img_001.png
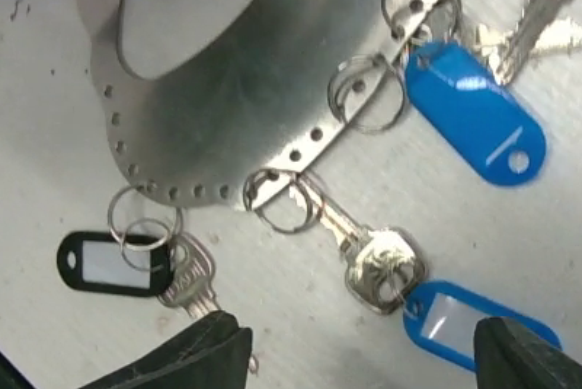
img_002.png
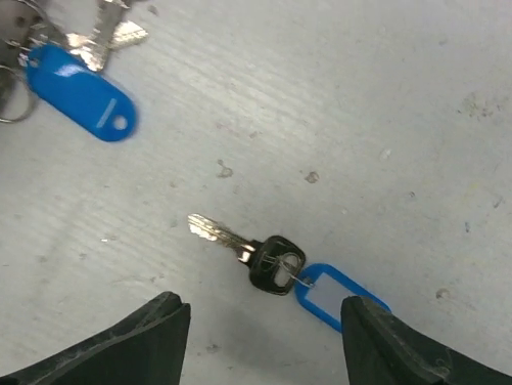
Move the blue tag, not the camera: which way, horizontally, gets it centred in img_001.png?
left

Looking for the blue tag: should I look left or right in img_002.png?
left

